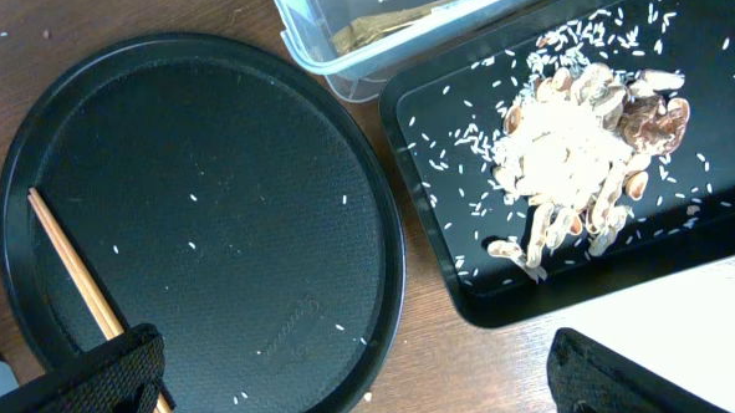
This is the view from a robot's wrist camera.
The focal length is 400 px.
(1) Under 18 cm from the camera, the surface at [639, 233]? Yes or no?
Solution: no
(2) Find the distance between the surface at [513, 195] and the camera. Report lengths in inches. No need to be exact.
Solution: Maybe 12 in.
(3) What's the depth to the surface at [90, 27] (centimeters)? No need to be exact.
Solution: It's roughly 33 cm from the lens.
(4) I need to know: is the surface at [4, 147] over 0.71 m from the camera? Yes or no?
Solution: no
